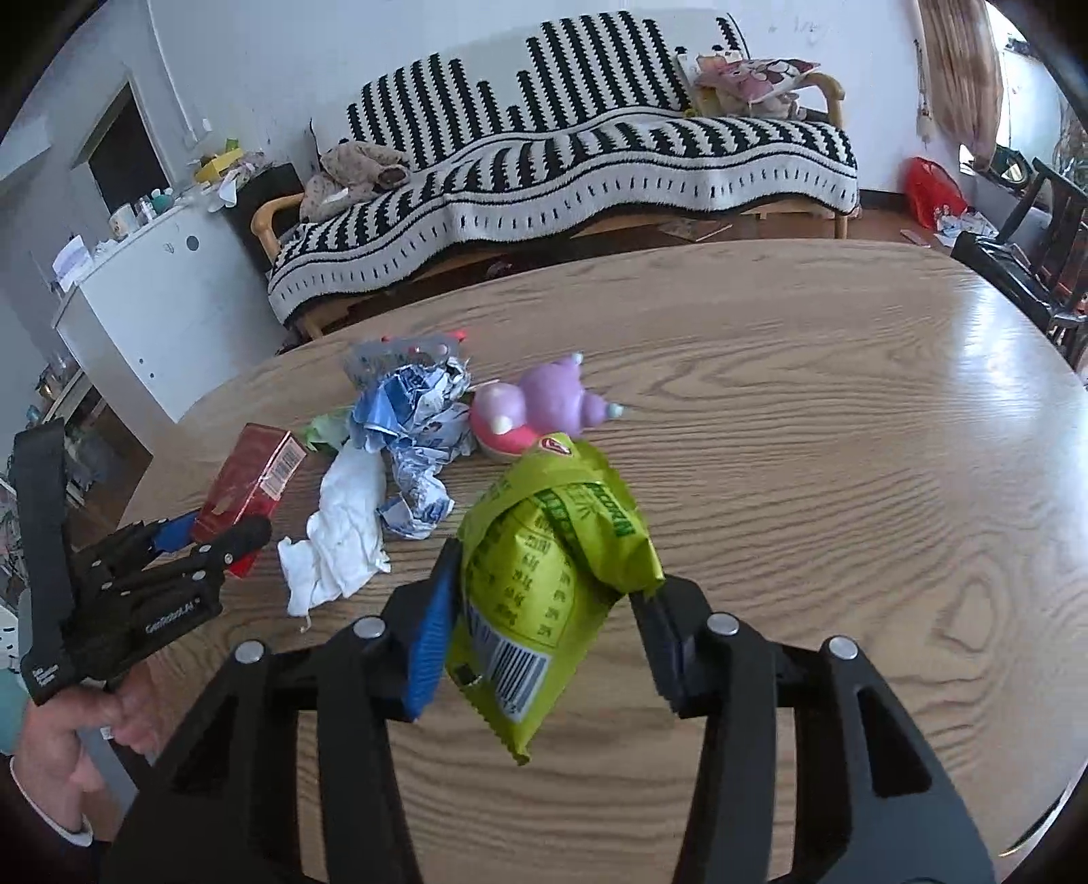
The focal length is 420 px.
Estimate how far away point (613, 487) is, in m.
0.109
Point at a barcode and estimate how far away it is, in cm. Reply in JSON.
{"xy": [289, 458], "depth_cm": 20.9}
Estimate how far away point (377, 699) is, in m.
0.063
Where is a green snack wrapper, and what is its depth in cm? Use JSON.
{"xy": [557, 538], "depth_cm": 10.1}
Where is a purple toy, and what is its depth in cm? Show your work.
Pixel: (549, 400)
Opposite edges: (473, 430), (587, 391)
Size in pixels = √((587 - 473)² + (430 - 391)²) = 120 px
True size ≈ 6.5 cm
Depth = focal length × true size / size in pixels = 420 × 6.5 / 120 = 22.8 cm
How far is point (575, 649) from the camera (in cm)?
9.8
